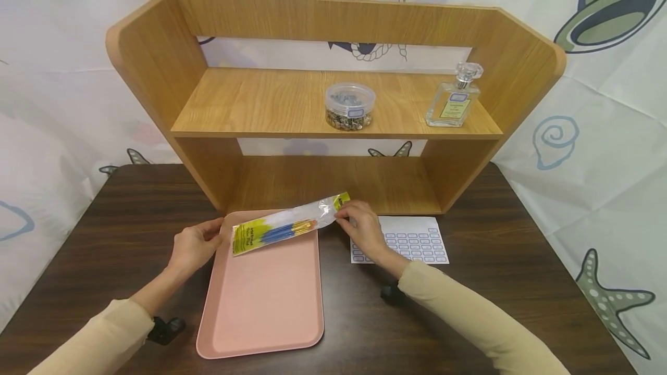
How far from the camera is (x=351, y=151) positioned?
26.64 inches

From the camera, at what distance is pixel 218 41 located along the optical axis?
1.398 feet

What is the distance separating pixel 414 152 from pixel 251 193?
17.45 inches

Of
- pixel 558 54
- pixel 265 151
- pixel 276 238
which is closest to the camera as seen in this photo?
pixel 558 54

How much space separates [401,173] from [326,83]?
319mm

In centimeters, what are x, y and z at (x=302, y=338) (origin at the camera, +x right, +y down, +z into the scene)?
(-6.3, 26.8, 40.3)

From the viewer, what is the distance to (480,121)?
392 mm

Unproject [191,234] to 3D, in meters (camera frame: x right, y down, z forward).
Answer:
(-0.243, 0.083, 0.406)

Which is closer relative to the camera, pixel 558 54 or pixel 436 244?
pixel 558 54

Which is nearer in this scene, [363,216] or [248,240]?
[363,216]

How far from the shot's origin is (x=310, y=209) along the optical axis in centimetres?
52.2

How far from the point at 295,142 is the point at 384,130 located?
1.121 ft

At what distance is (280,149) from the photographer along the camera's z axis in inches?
25.92

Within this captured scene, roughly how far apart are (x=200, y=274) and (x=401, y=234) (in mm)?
405

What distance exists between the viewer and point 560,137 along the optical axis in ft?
1.750

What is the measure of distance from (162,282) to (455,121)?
1.601 feet

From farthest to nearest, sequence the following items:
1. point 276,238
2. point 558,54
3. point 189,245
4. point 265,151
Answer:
point 265,151 → point 276,238 → point 189,245 → point 558,54

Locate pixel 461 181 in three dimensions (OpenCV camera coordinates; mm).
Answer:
(244, -15, 511)

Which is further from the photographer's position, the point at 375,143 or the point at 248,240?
the point at 375,143

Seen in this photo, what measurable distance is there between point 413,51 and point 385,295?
49.5 centimetres

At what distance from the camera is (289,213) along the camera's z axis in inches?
20.76

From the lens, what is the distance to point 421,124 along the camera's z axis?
378 millimetres

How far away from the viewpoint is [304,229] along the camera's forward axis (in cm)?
49.1
